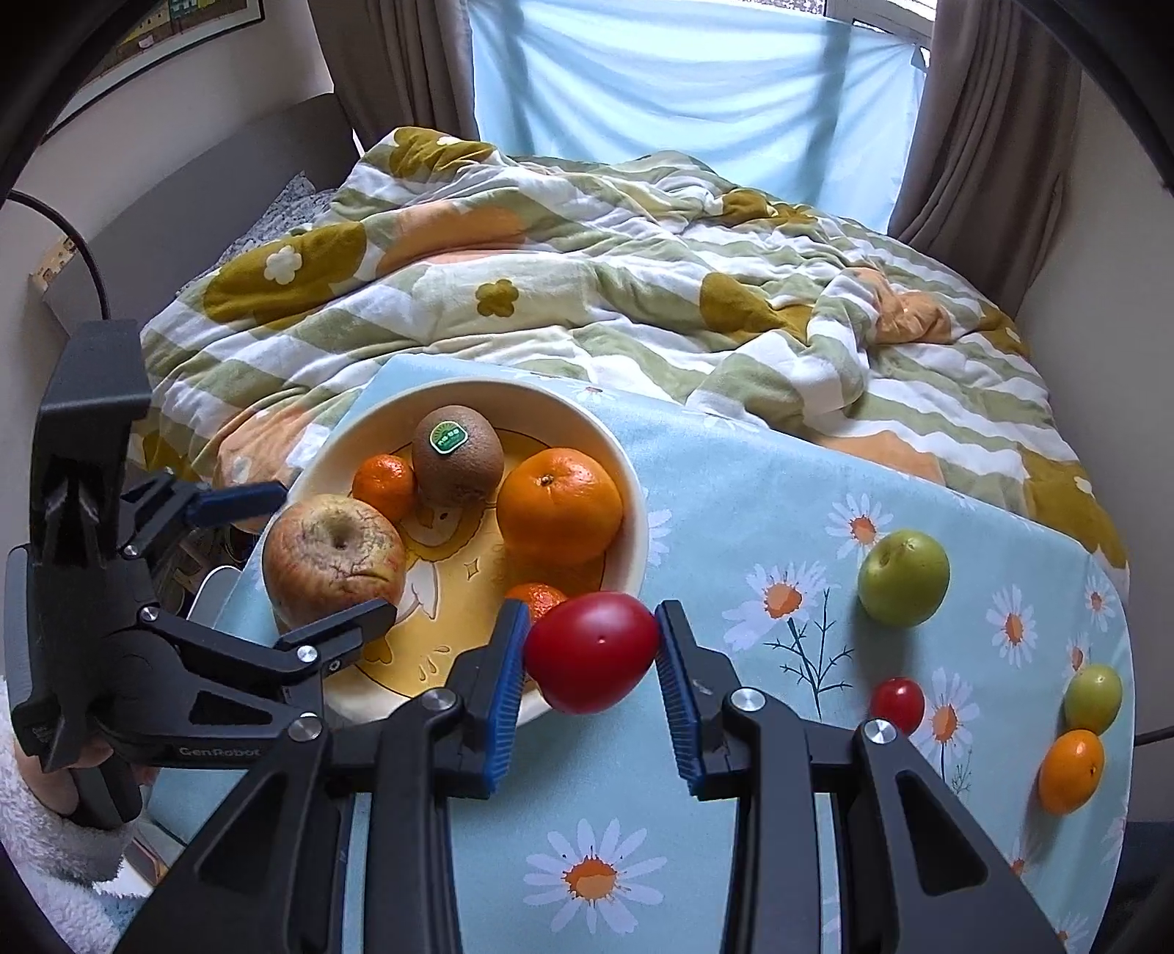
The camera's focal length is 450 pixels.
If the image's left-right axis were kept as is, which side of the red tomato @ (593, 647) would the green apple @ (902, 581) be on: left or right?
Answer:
right
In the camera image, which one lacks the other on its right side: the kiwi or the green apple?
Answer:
the green apple
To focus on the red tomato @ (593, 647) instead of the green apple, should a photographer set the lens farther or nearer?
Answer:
nearer
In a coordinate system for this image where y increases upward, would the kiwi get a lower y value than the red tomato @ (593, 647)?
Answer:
no
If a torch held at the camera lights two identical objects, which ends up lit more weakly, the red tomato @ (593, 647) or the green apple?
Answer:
the green apple
